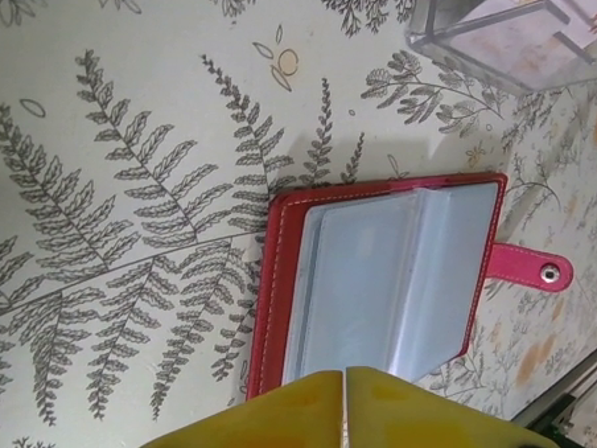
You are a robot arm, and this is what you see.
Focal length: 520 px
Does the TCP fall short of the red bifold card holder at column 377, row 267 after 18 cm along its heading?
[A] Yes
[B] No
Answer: [B] No
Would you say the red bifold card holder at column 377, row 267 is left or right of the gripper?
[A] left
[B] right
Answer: [B] right
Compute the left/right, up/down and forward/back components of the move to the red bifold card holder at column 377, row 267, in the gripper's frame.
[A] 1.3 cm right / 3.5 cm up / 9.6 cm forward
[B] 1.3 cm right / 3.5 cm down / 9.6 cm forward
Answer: [B] 1.3 cm right / 3.5 cm down / 9.6 cm forward
